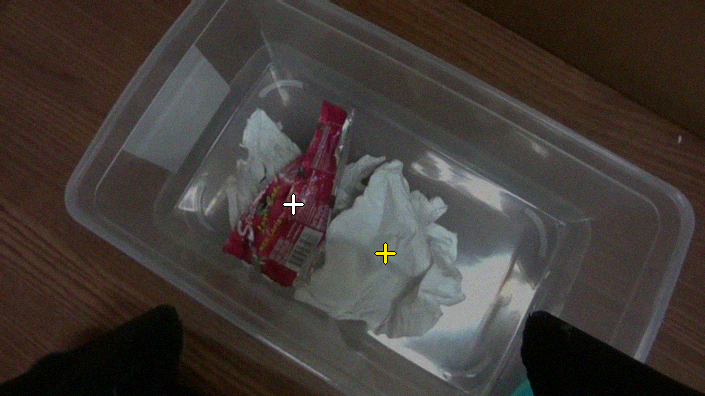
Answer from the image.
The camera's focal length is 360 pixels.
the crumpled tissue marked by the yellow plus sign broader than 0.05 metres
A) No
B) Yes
B)
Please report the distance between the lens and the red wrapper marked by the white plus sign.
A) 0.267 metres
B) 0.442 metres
A)
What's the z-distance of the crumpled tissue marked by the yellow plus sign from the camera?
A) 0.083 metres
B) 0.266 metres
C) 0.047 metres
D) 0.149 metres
B)
